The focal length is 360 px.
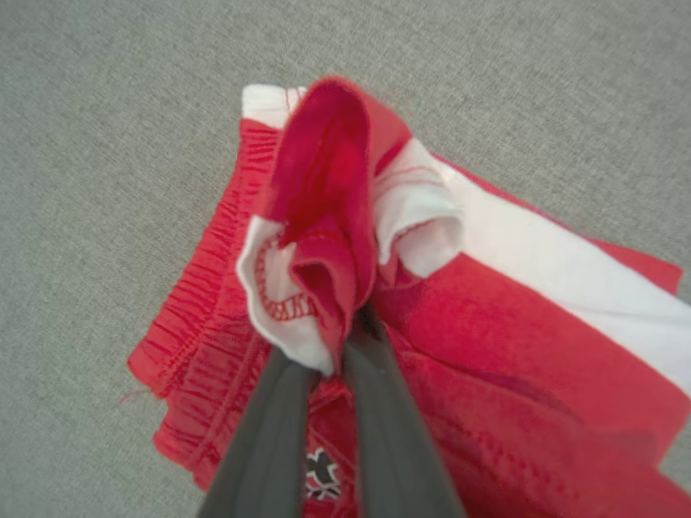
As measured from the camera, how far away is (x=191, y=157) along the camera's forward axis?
0.136 meters

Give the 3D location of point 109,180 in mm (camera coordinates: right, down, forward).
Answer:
(-97, -32, 138)

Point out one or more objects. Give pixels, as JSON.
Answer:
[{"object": "garment", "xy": [331, 215]}]

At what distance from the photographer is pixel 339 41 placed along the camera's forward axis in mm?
135

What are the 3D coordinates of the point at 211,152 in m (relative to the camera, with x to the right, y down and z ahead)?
(-0.053, -0.042, 0.136)

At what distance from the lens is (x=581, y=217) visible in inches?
5.27

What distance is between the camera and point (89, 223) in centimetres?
14.0

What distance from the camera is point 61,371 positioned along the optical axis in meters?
0.145

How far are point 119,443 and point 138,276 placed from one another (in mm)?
75

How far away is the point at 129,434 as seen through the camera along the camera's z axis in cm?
14.4

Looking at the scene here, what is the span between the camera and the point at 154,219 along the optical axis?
0.138 metres

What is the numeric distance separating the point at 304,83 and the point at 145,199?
7.9 centimetres

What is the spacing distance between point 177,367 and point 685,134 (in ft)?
0.654

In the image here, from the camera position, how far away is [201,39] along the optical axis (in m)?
0.136

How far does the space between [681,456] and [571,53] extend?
0.156 metres
